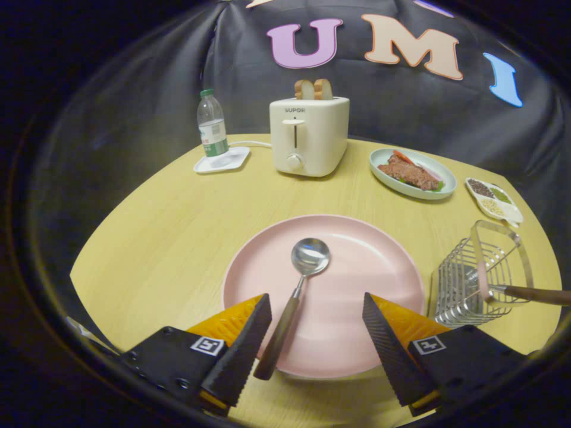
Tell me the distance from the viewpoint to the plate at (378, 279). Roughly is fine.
19 centimeters.
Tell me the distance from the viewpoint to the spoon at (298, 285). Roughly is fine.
19 centimeters.
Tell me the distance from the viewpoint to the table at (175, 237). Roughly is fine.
30 centimeters.
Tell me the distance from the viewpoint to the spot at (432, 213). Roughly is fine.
27 centimeters.
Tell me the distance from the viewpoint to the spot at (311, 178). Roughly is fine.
38 centimeters.
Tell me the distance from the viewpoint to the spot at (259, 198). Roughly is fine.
35 centimeters.
